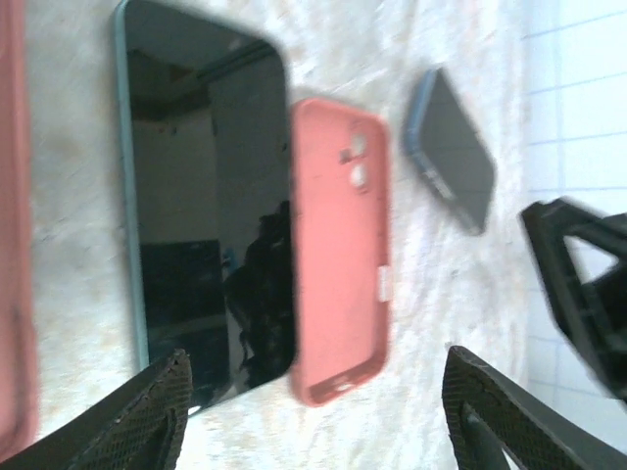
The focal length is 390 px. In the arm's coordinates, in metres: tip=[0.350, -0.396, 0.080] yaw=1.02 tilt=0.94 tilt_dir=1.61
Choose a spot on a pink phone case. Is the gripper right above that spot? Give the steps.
Pink phone case: at (340, 141)
Spot straight below the gripper: (186, 328)
Error right in the image ≈ 0.093 m
Error up in the image ≈ 0.083 m
Image right, in the arm's axes = (cos(yaw), sin(yaw)) = (cos(1.02), sin(1.02)) = (0.523, 0.852)
Image up, in the arm's axes = (-sin(yaw), cos(yaw)) = (-0.852, 0.523)
Move = error right × image right + error up × image up = 0.093 × (0.523, 0.852) + 0.083 × (-0.852, 0.523) = (-0.022, 0.123) m
Target = tip + move = (0.350, -0.396) + (-0.022, 0.123) = (0.328, -0.273) m
Length of the move = √((-0.022)² + 0.123²) = 0.125 m
Lined up (within 0.02 m)? 0.125 ≥ 0.02, so no
